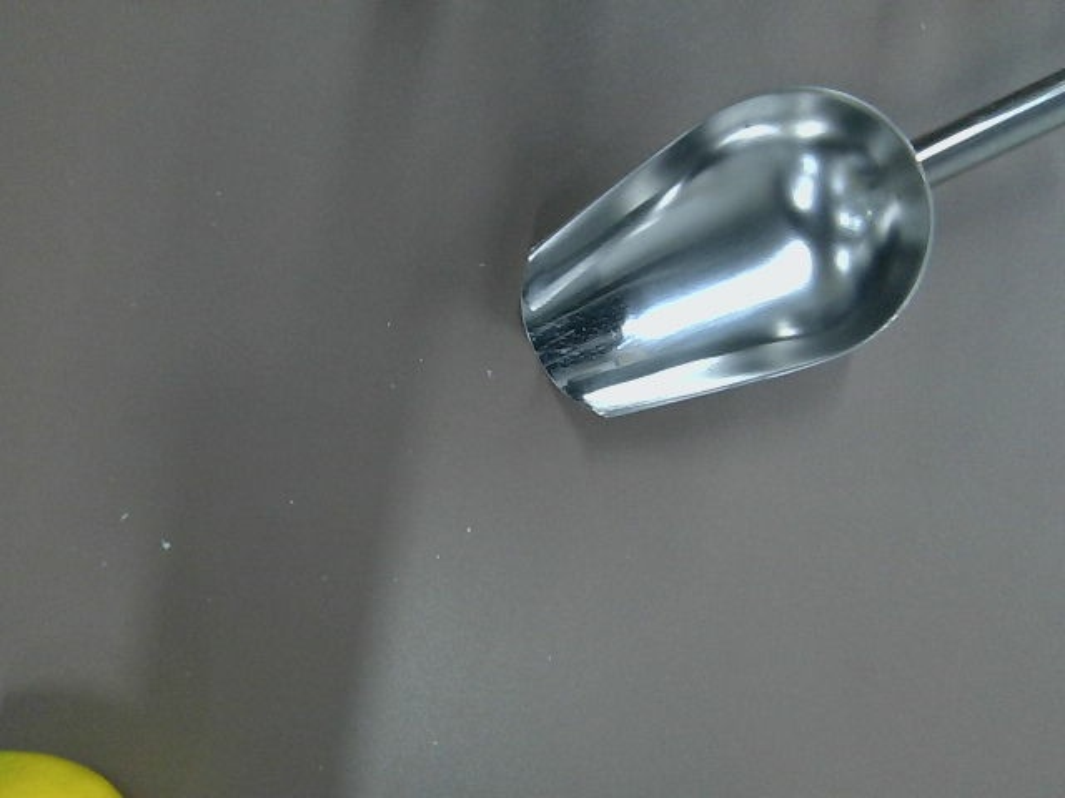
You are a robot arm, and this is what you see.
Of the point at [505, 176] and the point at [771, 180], the point at [771, 180] is higher.
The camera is 30 centimeters above the table.
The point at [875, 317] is 4 centimeters above the table.
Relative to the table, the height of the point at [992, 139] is 4 centimeters.
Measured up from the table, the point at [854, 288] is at 3 centimeters.
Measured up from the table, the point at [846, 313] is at 3 centimeters.
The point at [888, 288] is 3 centimeters above the table.
